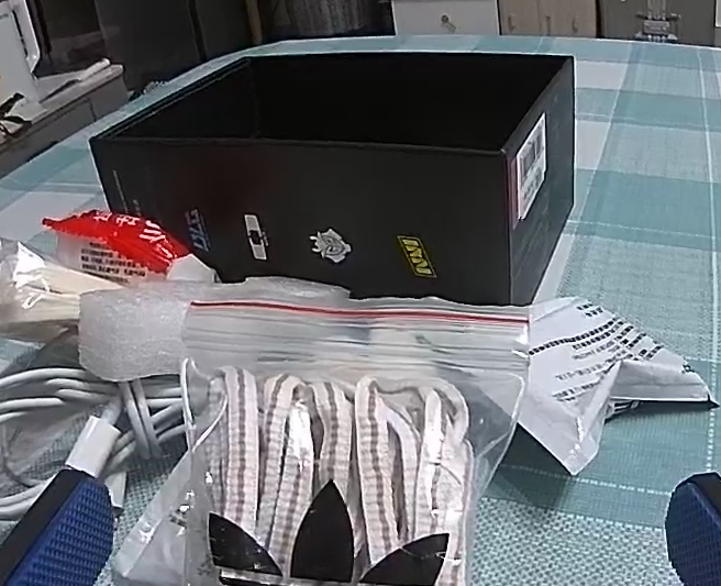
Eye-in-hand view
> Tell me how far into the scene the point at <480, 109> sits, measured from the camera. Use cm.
Somewhere near 31.4 centimetres.
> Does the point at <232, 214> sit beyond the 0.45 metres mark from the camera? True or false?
False
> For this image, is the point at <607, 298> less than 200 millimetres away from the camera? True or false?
False
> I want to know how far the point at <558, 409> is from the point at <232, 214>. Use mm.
I'd say 138 millimetres.
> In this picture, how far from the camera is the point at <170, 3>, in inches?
About 94.2 inches from the camera.
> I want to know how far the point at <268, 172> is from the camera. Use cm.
The point at <268, 172> sits about 23.0 centimetres away.
